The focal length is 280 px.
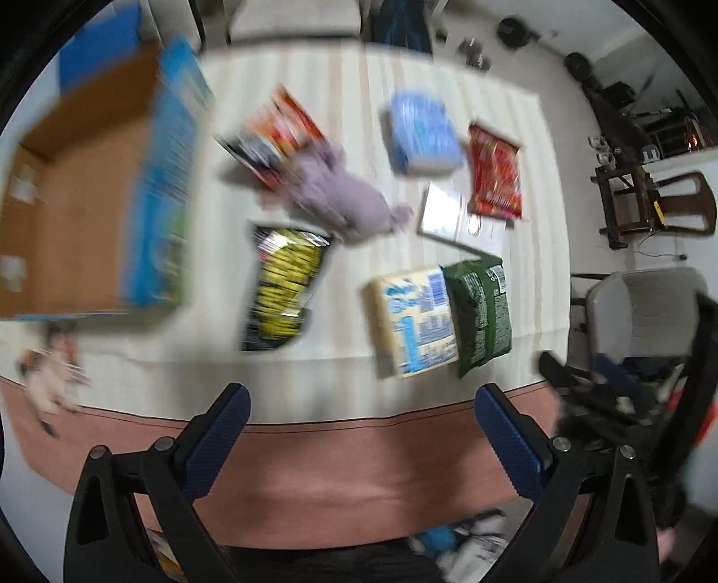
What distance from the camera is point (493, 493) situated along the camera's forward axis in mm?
279

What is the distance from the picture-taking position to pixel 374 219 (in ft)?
0.719

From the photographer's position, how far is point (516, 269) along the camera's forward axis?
255 millimetres

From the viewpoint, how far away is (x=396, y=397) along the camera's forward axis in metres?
0.240

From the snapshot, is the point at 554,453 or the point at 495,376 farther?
the point at 495,376

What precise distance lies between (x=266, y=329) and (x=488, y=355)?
0.674 feet

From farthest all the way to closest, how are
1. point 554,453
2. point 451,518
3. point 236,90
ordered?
point 451,518 > point 236,90 > point 554,453

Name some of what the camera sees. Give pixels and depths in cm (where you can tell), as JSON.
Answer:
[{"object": "open cardboard box", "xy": [81, 202]}, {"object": "striped cloth", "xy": [346, 81], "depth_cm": 21.2}, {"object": "counter", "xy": [314, 90], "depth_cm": 20.8}]

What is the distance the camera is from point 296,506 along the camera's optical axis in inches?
9.02

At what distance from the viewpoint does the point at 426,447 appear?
0.822ft

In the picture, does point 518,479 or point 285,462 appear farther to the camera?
point 285,462

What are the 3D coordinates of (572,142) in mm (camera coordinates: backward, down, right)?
(-1068, -977, 1272)

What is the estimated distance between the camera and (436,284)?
232 mm

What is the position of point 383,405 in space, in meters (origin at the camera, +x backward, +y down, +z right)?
(-0.238, 0.092, 0.020)

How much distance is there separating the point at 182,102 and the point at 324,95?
0.136 metres

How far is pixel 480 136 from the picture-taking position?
0.227m

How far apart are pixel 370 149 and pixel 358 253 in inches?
3.91

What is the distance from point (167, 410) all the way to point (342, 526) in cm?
22.9
